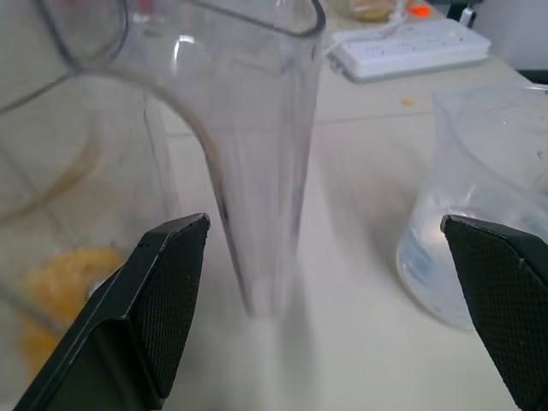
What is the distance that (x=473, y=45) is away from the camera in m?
0.412

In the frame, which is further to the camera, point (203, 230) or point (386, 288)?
point (386, 288)

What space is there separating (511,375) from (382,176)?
0.211 metres

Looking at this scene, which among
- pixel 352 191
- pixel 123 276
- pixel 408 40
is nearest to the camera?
pixel 123 276

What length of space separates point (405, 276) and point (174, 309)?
171mm

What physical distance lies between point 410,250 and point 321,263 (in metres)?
0.060

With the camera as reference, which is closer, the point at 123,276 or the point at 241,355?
the point at 123,276

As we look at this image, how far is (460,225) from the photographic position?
0.304 ft

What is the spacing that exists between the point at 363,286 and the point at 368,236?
0.039 metres

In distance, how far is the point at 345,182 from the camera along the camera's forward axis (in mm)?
262

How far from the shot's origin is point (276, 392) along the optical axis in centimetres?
16.3

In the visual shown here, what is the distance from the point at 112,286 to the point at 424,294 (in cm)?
18.6

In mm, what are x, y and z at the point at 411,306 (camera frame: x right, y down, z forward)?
(81, 58, 194)

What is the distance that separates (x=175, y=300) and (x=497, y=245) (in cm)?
7.3

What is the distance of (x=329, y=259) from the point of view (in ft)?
0.705

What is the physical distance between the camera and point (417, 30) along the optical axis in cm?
42.9

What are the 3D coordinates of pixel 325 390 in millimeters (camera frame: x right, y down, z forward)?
(27, 90, 165)

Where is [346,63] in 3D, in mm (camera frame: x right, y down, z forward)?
(85, -161, 383)

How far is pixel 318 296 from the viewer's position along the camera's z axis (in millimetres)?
197

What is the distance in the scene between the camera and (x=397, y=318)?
18.9 centimetres

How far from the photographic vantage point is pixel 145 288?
62mm

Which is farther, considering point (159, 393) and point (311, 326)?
point (311, 326)

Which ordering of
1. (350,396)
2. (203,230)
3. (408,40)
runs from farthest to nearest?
1. (408,40)
2. (350,396)
3. (203,230)
